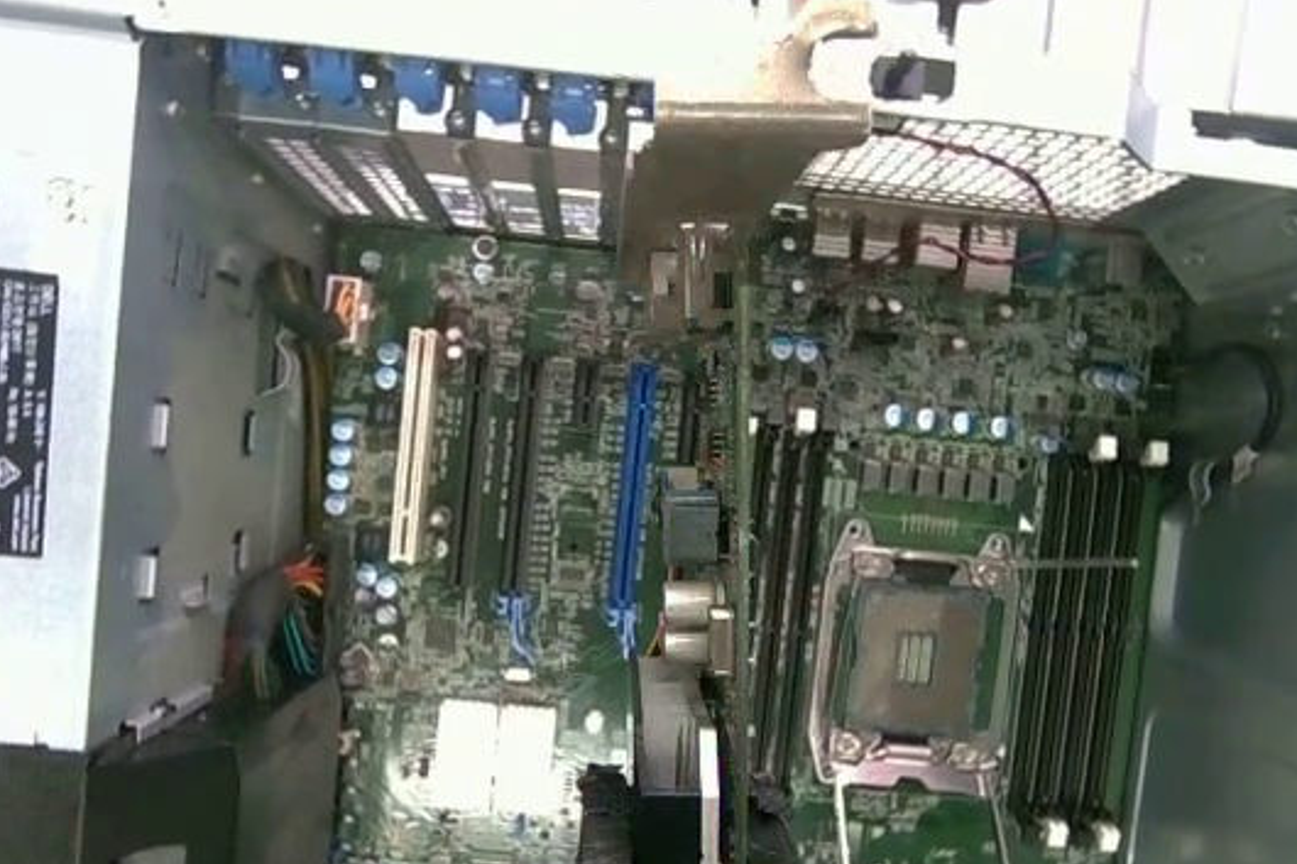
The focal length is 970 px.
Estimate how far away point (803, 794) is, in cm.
37.0
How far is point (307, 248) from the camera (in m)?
0.335
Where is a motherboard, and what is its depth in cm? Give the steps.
Pixel: (889, 466)
Opposite edges: (354, 557), (1149, 569)
Span in pixels = √((1149 - 354)² + (569 - 557)²) = 795 px
Actual span ≈ 30.5 cm
Depth = focal length · actual span / span in pixels = 970 · 30.5 / 795 = 37.2 cm
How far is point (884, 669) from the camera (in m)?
0.369
